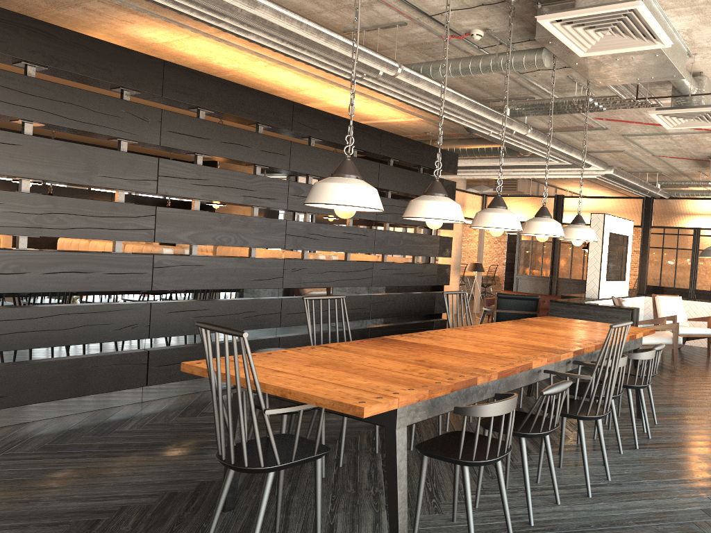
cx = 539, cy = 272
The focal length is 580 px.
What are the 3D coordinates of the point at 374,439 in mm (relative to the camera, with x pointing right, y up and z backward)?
(-1174, -1202, -4146)

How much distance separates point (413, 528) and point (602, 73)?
348cm

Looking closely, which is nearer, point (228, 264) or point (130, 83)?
point (130, 83)

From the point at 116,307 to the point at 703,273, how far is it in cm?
1008

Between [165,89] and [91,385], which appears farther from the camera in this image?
[165,89]

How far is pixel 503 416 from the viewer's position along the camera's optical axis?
8.59 feet

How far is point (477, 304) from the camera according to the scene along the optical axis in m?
13.3

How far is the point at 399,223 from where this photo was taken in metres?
7.13

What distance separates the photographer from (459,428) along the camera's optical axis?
179 inches

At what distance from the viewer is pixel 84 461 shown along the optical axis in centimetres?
341

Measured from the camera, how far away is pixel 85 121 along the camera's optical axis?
4.13m

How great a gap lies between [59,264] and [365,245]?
115 inches

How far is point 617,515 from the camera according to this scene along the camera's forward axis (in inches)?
125

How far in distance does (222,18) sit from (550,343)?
294 centimetres

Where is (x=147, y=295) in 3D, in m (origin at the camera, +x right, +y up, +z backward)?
(-3.15, -0.19, -4.65)

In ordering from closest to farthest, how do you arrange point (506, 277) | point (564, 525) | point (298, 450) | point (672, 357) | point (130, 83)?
point (298, 450) < point (564, 525) < point (130, 83) < point (672, 357) < point (506, 277)

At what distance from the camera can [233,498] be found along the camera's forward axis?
2929mm

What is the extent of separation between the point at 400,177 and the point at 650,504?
5056 mm

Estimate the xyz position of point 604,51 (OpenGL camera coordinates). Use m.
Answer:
(0.41, 1.40, -3.66)

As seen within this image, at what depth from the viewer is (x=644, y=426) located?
4785 millimetres

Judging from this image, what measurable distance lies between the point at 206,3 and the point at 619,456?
3884mm

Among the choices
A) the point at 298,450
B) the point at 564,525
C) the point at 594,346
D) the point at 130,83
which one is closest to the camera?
the point at 298,450

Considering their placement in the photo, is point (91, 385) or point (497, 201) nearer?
point (497, 201)
